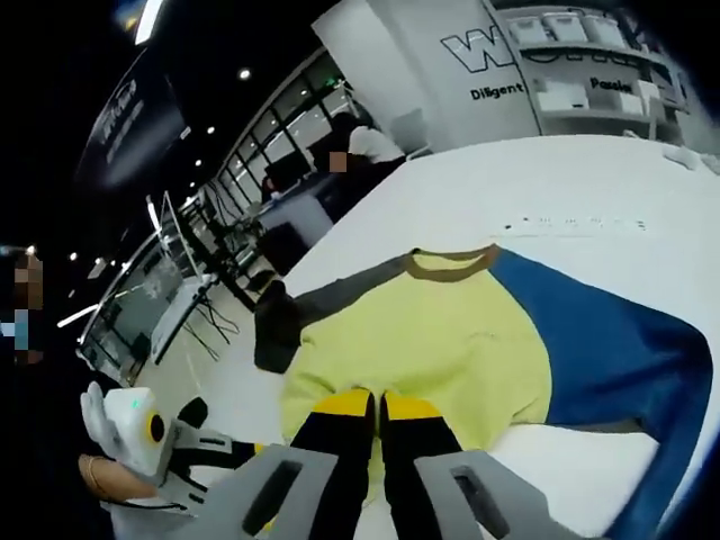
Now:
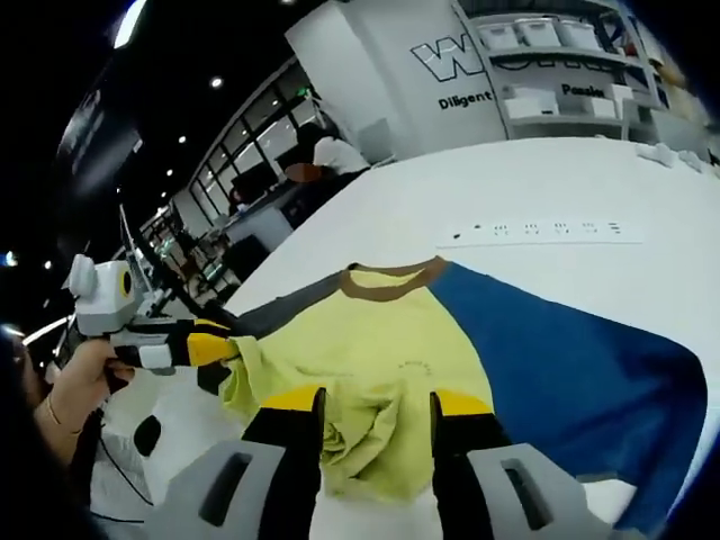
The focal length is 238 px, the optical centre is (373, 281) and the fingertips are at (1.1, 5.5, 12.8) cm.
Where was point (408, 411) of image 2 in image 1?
[481, 372]
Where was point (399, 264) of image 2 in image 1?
[460, 250]
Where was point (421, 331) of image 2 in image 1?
[486, 307]
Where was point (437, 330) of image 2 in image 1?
[499, 306]
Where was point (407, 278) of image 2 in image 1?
[469, 262]
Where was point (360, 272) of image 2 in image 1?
[423, 256]
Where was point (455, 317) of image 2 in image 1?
[514, 296]
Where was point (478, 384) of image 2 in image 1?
[537, 349]
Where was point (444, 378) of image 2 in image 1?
[509, 345]
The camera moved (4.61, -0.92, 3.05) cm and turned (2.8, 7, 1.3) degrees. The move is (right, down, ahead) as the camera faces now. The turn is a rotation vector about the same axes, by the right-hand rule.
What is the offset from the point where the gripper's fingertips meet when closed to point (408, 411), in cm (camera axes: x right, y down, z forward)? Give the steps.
Same point in image 1: (481, 372)
Lens distortion: too large to triangulate
Depth by eye ≈ 15.0 cm
Right of the camera ≈ 2.5 cm
Down from the camera ≈ 9.2 cm
Offset = (right, down, depth) - fingertips = (2.5, 9.2, 15.0) - (1.1, 5.5, 12.8) = (1.4, 3.7, 2.2) cm
Between the fingers? no
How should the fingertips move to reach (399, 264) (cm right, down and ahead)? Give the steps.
Same point in image 1: (460, 250)
Lens distortion: too large to triangulate
Depth by eye ≈ 30.8 cm
Right of the camera = (x - centre x) * depth / focal length = (399 - 373) * 30.8 / 238 = 3.4 cm
Down from the camera = (y - centre y) * depth / focal length = (264 - 281) * 30.8 / 238 = -2.2 cm
Offset = (right, down, depth) - fingertips = (3.4, -2.2, 30.8) - (1.1, 5.5, 12.8) = (2.3, -7.7, 18.0) cm
Between the fingers? no
